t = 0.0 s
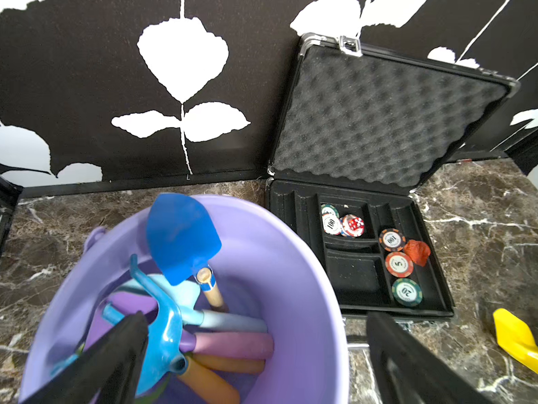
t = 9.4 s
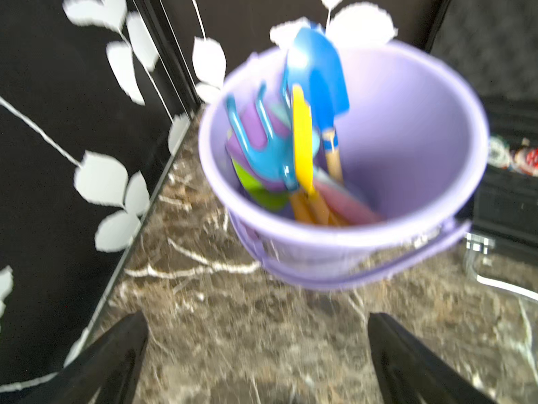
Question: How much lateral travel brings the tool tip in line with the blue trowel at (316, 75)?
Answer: right by 6.4 cm

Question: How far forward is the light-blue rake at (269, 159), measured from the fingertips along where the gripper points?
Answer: 16.2 cm

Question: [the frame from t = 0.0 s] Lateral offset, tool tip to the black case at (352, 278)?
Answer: right by 16.0 cm

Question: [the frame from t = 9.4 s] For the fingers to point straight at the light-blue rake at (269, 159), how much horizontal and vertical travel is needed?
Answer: right by 1.5 cm / up by 1.0 cm

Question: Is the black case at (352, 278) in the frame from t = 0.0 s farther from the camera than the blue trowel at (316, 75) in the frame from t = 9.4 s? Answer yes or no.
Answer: yes

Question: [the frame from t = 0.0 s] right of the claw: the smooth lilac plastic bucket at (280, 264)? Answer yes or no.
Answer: yes

